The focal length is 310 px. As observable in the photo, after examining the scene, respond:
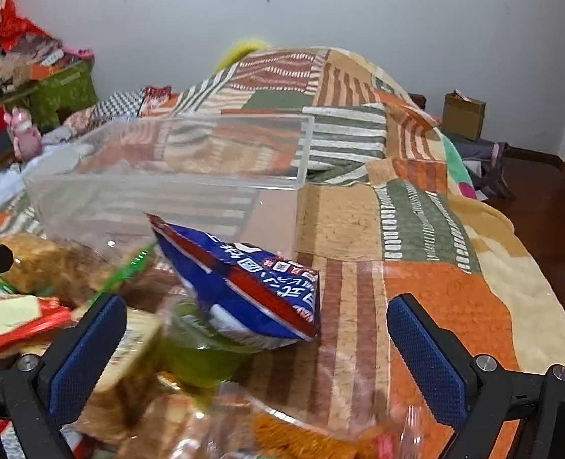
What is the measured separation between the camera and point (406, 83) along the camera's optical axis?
1441mm

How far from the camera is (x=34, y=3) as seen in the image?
1103 millimetres

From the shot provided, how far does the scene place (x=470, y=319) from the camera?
187mm

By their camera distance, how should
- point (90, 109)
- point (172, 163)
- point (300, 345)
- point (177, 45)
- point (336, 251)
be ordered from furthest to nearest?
1. point (177, 45)
2. point (90, 109)
3. point (172, 163)
4. point (336, 251)
5. point (300, 345)

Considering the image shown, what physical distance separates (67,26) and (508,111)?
2742mm

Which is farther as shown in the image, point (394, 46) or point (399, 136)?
point (394, 46)

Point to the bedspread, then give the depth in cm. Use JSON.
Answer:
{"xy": [416, 229], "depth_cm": 26.2}

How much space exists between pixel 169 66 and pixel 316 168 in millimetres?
1521

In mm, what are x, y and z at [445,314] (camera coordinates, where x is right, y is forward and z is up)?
(113, 190, -60)

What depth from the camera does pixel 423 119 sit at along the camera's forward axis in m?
0.439

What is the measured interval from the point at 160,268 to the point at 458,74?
1768 millimetres

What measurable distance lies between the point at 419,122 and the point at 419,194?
0.671 ft

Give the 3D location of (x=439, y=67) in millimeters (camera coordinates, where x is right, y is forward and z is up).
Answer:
(857, 1344, 834)

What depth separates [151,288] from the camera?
0.213 meters

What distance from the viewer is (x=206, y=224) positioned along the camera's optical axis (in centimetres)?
21.6

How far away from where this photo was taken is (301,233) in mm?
264

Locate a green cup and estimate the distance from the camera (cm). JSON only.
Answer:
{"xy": [199, 345], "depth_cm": 13.6}

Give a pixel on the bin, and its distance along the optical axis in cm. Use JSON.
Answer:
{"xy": [174, 184], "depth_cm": 19.7}

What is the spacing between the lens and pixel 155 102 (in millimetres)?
970

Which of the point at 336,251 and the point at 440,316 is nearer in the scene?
the point at 440,316
